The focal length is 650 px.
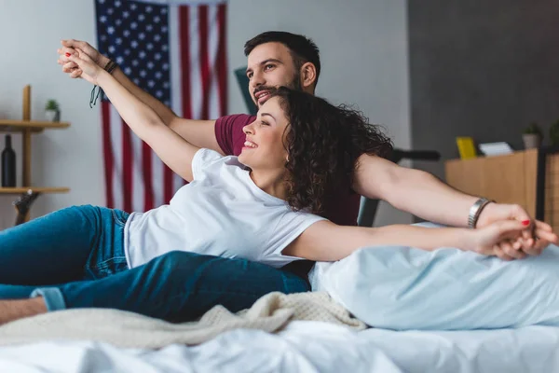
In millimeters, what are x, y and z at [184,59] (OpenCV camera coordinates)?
(-694, -924, 4758)

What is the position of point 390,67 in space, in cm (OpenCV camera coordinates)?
(93, -99, 548)

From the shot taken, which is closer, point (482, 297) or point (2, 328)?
point (2, 328)

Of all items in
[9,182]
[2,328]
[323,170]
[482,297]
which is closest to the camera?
[2,328]

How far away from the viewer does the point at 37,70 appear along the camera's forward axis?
4.42 m

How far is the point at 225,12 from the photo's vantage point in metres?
4.92

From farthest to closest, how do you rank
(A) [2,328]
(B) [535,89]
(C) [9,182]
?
(B) [535,89] → (C) [9,182] → (A) [2,328]

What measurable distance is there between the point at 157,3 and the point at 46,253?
3519mm

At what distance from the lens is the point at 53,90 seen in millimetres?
4461

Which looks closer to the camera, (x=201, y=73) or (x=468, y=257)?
(x=468, y=257)

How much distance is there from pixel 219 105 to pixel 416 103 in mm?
1715

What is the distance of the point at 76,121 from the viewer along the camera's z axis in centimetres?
452

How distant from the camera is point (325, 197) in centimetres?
164

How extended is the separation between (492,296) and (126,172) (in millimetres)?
3686

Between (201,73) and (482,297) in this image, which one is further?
(201,73)

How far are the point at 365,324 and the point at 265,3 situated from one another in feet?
13.9

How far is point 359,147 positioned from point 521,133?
12.8ft

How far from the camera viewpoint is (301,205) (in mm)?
1548

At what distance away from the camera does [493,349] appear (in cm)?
113

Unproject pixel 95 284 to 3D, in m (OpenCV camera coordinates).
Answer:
(-0.32, 0.17, 1.14)

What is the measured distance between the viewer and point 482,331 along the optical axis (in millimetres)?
1214

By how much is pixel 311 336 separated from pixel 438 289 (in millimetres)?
283

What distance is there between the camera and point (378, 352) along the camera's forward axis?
1.04 m
